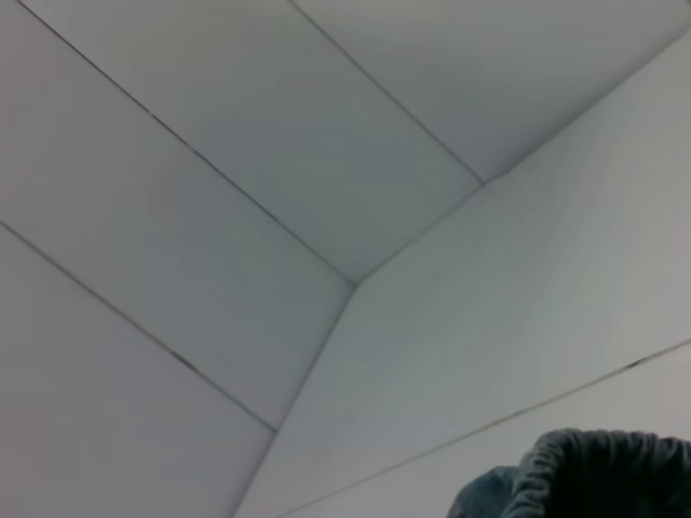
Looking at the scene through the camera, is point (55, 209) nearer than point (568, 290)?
No

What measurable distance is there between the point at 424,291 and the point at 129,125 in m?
0.616

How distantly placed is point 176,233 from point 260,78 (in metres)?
0.303

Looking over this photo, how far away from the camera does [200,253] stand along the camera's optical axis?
1.151 meters

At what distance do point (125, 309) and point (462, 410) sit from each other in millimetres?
616

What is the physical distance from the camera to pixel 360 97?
1066mm

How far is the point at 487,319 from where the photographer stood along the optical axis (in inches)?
28.60

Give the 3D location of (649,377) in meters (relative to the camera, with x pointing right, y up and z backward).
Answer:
(0.202, -0.079, -0.448)

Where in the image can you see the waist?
(583,476)

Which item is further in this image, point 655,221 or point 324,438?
point 324,438

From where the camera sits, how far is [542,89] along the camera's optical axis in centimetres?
95.6

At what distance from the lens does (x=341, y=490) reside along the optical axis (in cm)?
73.1

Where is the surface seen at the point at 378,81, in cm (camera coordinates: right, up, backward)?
(4.2, 28.4, -103.8)

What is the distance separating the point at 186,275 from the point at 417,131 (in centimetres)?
45.9

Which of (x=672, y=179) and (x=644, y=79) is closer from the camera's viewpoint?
(x=672, y=179)

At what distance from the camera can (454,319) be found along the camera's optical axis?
31.70 inches

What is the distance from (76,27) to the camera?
1.136m

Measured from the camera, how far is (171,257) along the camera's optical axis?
1114mm
